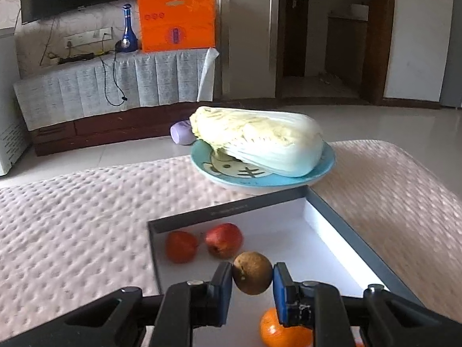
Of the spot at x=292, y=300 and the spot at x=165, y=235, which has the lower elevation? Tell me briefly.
Of the spot at x=292, y=300 and the spot at x=165, y=235, the spot at x=165, y=235 is lower.
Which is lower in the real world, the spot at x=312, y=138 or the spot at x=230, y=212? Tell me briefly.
The one that's lower is the spot at x=230, y=212.
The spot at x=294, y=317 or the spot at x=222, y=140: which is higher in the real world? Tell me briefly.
Of the spot at x=294, y=317 and the spot at x=222, y=140, the spot at x=294, y=317 is higher.
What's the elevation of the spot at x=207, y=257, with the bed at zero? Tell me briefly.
Relative to the bed, the height of the spot at x=207, y=257 is 0.0 cm.
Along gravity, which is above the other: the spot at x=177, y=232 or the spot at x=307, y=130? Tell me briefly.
The one that's higher is the spot at x=307, y=130.
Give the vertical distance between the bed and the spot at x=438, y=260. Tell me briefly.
The spot at x=438, y=260 is 0.0 cm above the bed.
